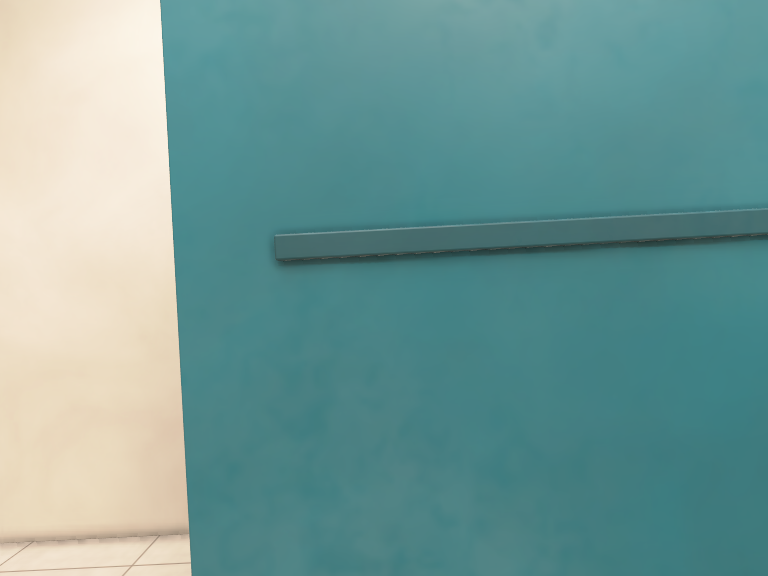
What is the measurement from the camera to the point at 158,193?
1.11 metres

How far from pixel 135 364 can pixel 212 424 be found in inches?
34.31

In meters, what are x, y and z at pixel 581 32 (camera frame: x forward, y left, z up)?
(0.367, -0.152, 0.197)

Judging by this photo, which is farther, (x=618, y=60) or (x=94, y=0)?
(x=94, y=0)

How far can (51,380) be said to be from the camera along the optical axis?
111.7cm

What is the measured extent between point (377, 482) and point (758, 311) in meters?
0.32

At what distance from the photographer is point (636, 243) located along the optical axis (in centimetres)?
36.7

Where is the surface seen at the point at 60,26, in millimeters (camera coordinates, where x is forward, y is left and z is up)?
(1113, 756, 611)

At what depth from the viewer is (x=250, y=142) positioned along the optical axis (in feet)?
1.21

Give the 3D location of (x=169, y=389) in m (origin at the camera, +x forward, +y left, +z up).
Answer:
(1.114, 0.502, -0.237)

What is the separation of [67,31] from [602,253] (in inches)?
51.44

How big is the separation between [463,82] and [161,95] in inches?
38.86

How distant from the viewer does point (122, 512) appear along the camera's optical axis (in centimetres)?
111.6

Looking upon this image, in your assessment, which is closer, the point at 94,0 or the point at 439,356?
the point at 439,356

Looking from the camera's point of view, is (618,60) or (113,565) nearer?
(618,60)

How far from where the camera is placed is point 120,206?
1.11 m

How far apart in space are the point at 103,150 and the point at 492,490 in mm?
1153

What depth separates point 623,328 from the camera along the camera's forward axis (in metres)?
0.37

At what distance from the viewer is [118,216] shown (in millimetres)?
1114

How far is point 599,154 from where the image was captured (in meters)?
0.37

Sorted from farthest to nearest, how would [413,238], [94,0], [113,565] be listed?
[94,0] → [113,565] → [413,238]

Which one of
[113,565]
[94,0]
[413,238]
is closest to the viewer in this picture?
[413,238]

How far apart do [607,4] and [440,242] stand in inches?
8.83
